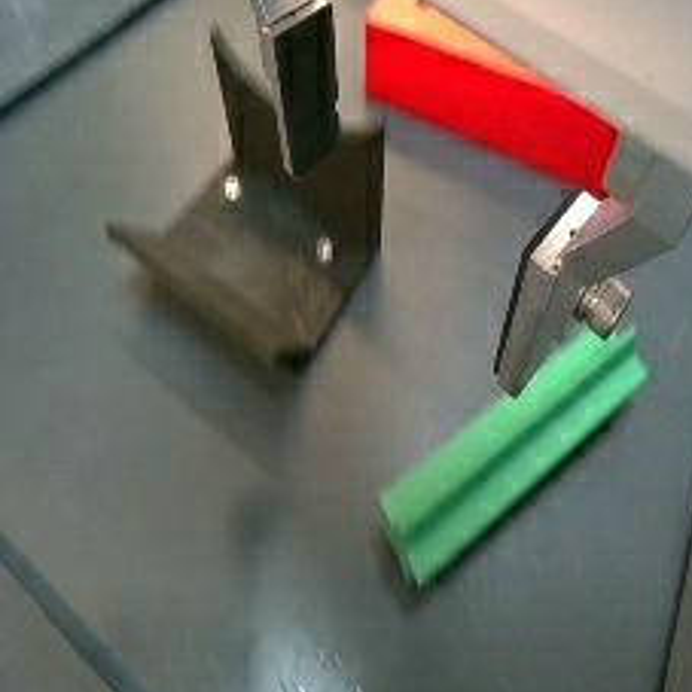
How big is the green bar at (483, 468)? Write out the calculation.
Physical size ≈ 14.9 cm
Opposite edges: (395, 547), (632, 337)
Size in the image = sqrt((632 - 395)^2 + (547 - 337)^2) = 317 px
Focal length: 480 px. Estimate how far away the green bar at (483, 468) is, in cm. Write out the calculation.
Distance = focal length * physical size / size in the image = 480 * 14.9 / 317 = 22.6 cm
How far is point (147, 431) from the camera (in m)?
0.252
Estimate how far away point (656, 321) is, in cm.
29.4
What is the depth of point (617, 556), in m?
0.233
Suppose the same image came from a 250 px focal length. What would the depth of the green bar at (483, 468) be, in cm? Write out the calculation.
Distance = focal length * physical size / size in the image = 250 * 14.9 / 317 = 11.8 cm
